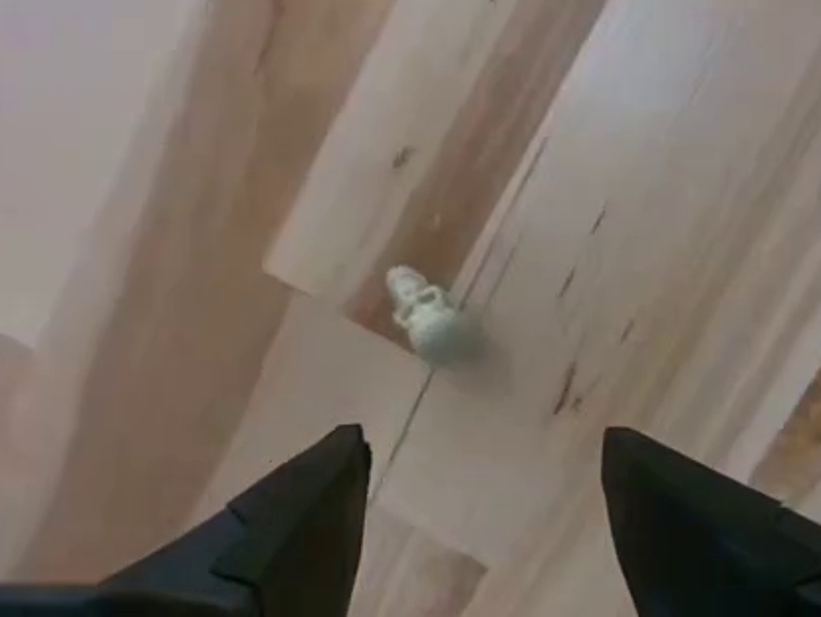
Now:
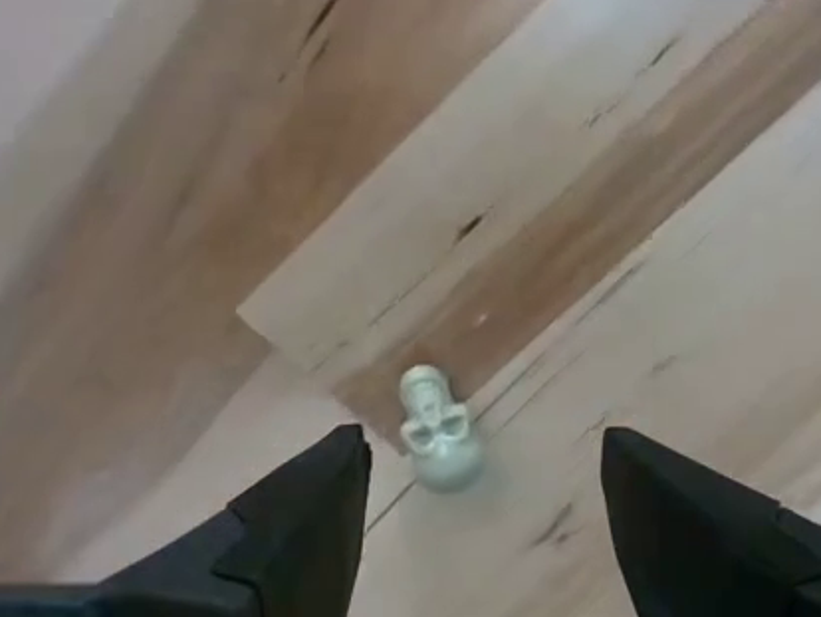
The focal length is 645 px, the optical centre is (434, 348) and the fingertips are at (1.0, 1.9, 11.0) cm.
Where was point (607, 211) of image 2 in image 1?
[500, 114]
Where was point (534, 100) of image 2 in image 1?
[416, 59]
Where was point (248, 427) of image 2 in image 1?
[291, 356]
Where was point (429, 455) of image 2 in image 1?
[413, 324]
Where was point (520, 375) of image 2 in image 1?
[482, 256]
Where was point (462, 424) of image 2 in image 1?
[435, 296]
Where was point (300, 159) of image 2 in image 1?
[273, 157]
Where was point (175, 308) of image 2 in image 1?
[222, 279]
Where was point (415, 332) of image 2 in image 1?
[389, 245]
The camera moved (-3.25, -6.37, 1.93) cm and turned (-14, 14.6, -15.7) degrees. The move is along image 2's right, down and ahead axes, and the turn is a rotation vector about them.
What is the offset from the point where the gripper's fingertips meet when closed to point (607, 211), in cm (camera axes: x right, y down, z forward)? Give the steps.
Same point in image 1: (500, 114)
Lens distortion: small
Without the rotation = (500, 114) rotated by (14, -14.6, 15.7) degrees = (426, -74)
Disparity in y = -74 − 211 = -285 px
Pixels from centre = -74 − 348 = -422 px
Depth = (focal length × move down − pixels from centre × move ahead) / disparity = (645 × (-6.37) − (-422) × 1.93) / (-285) = (-4108.65 − (-814.46)) / (-285) = -3294.19 / (-285) = 11.6 cm
Right of the camera = (x − centre x) × depth / focal length = (607 − 434) × 11.6 / 645 = 3.1 cm
Down from the camera = (y − centre y) × depth / focal length = (211 − 348) × 11.6 / 645 = -2.5 cm
Offset = (right, down, depth) − fingertips = (3.1, -2.5, 11.6) − (1.0, 1.9, 11.0) = (2.1, -4.4, 0.6) cm
Is that point where the fingertips would close? no
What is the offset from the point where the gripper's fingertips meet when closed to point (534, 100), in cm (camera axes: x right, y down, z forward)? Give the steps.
Same point in image 1: (416, 59)
Lens distortion: small
Without the rotation = (416, 59) rotated by (14, -14.6, 15.7) degrees = (352, -186)
Disparity in y = -186 − 100 = -286 px
Pixels from centre = -186 − 348 = -534 px
Depth = (focal length × move down − pixels from centre × move ahead) / disparity = (645 × (-6.37) − (-534) × 1.93) / (-286) = (-4108.65 − (-1030.62)) / (-286) = -3078.03 / (-286) = 10.8 cm
Right of the camera = (x − centre x) × depth / focal length = (534 − 434) × 10.8 / 645 = 1.7 cm
Down from the camera = (y − centre y) × depth / focal length = (100 − 348) × 10.8 / 645 = -4.2 cm
Offset = (right, down, depth) − fingertips = (1.7, -4.2, 10.8) − (1.0, 1.9, 11.0) = (0.7, -6.1, -0.2) cm
Is that point where the fingertips would close? no
